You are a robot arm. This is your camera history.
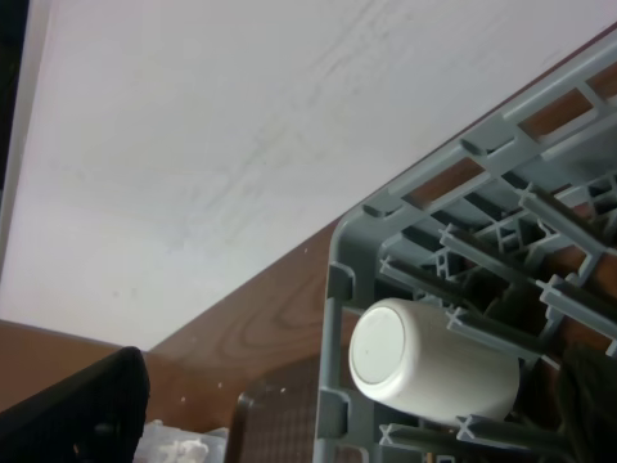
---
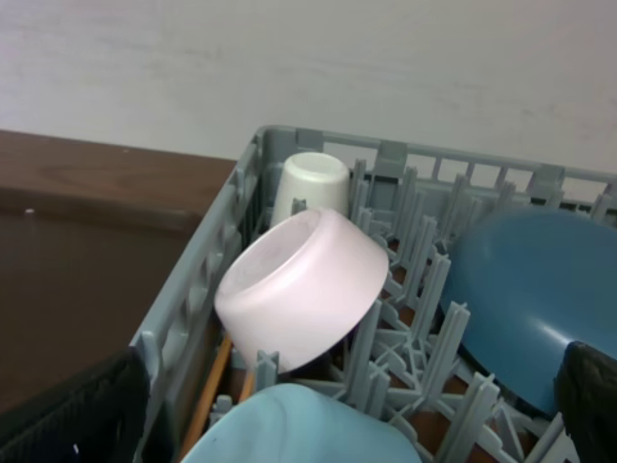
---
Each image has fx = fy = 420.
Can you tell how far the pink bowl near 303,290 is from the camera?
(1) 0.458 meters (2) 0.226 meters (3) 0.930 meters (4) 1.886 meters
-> (2) 0.226 meters
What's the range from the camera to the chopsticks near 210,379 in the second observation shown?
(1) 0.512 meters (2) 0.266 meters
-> (2) 0.266 meters
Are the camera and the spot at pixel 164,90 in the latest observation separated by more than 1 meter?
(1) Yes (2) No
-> (2) No
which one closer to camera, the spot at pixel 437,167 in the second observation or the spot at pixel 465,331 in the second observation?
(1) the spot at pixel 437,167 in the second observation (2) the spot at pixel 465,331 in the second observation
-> (2) the spot at pixel 465,331 in the second observation
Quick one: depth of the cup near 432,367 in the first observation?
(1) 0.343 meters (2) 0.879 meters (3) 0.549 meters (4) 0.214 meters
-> (4) 0.214 meters
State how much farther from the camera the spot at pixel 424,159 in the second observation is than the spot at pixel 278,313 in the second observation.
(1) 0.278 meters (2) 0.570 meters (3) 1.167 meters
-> (1) 0.278 meters
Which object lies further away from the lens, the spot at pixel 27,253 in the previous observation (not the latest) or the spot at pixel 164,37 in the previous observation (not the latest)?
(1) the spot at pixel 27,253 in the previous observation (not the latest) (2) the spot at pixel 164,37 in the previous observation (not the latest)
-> (1) the spot at pixel 27,253 in the previous observation (not the latest)
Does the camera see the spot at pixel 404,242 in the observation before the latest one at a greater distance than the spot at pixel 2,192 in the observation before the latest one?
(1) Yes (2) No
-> (2) No
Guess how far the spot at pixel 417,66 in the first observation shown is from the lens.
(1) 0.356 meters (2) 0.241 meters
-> (1) 0.356 meters
